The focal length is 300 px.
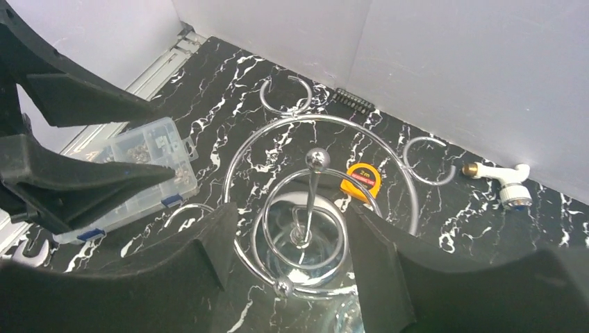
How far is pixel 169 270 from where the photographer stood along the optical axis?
0.251ft

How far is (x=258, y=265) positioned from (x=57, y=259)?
0.291 metres

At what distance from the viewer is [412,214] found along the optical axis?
47.2 centimetres

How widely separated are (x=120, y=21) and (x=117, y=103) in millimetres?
429

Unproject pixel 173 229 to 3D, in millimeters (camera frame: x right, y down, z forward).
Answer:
(-183, 91, 454)

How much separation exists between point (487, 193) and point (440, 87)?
19.2cm

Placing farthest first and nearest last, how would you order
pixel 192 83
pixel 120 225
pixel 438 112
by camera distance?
pixel 192 83, pixel 438 112, pixel 120 225

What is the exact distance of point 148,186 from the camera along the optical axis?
0.754 ft

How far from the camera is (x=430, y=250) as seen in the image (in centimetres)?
8.0

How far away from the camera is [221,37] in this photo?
625 millimetres

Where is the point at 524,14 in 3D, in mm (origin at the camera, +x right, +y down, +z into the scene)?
(253, -171, 328)

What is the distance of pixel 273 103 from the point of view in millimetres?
556

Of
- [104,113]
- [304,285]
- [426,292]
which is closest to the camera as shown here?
[426,292]

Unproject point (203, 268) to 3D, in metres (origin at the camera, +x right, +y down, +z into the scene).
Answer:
(-0.030, 0.033, 0.100)

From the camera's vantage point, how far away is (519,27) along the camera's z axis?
1.115 feet

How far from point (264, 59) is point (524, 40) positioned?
0.421 meters

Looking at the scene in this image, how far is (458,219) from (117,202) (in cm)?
46.5

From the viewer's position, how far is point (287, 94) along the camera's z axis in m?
0.566

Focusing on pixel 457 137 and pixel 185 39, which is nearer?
pixel 457 137

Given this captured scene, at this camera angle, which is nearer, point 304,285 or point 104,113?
point 104,113

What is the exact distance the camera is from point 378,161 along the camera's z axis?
511 millimetres

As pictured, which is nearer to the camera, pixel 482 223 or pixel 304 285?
pixel 304 285
